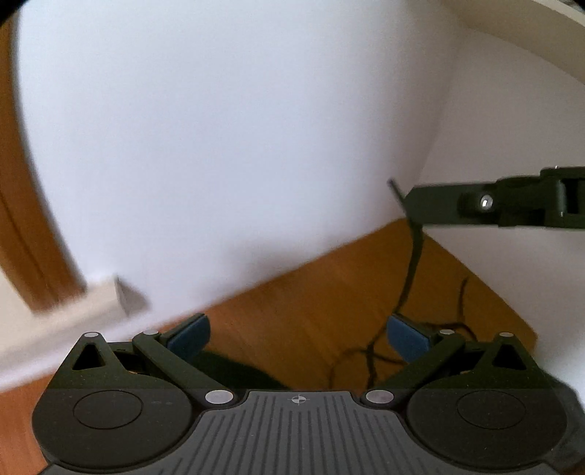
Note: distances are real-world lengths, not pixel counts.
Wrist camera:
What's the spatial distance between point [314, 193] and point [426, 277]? 10.6 inches
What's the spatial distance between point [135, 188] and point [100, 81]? 3.8 inches
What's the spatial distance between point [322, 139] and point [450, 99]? 12.9 inches
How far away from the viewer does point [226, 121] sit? 8.4 inches
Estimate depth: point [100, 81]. 4.9 inches
